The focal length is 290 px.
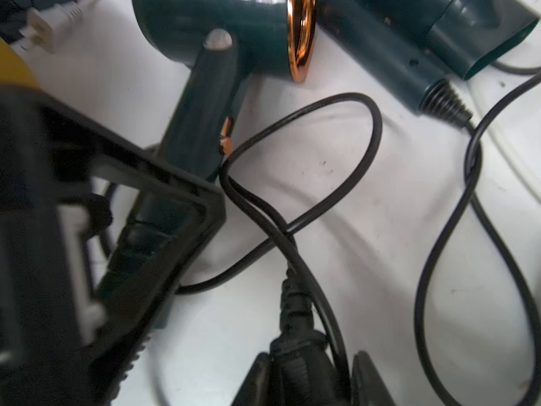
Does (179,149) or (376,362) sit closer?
(376,362)

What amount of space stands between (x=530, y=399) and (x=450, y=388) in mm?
36

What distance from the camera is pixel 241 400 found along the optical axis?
74 millimetres

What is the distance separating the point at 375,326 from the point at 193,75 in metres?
0.174

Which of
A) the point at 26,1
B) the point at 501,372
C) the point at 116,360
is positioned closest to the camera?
the point at 116,360

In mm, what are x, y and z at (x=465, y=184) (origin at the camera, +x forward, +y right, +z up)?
(163, 121, 11)

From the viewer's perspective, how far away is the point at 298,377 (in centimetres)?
8.3

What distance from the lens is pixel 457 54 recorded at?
0.173 m

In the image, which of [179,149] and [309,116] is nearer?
[179,149]

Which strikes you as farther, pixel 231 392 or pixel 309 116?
pixel 309 116

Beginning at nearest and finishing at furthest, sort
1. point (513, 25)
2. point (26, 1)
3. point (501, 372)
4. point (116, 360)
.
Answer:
point (116, 360) → point (501, 372) → point (513, 25) → point (26, 1)

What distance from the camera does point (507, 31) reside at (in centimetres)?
16.7

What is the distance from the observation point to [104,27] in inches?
11.12

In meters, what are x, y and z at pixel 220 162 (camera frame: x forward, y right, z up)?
(0.172, -0.027, 0.022)

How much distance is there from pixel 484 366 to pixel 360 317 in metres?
0.067

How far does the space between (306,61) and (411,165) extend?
10.9 cm

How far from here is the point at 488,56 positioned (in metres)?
0.172

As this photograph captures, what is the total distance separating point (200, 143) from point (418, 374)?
0.538ft

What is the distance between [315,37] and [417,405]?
252 mm

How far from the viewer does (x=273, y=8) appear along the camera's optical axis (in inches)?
6.69

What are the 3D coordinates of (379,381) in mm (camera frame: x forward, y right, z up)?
(76, 30, -46)

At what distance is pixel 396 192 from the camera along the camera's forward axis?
179 mm

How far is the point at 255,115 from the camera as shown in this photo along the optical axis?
0.220 meters
